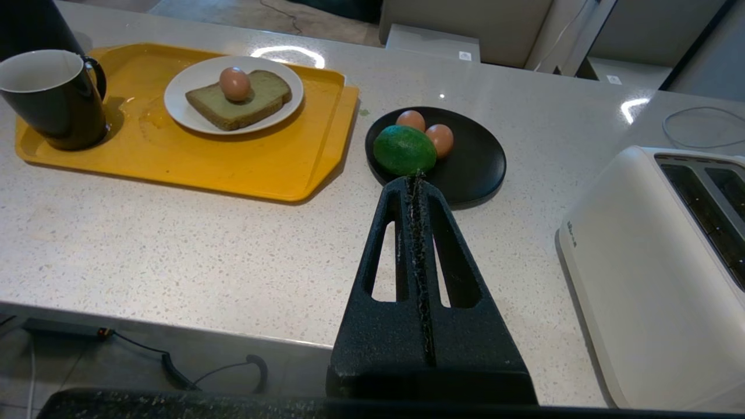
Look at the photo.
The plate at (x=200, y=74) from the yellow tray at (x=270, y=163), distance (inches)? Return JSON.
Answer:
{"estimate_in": 8.7}
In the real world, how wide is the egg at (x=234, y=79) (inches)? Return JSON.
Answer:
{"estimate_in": 1.6}
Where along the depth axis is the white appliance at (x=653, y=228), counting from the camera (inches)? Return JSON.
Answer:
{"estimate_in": 12.4}
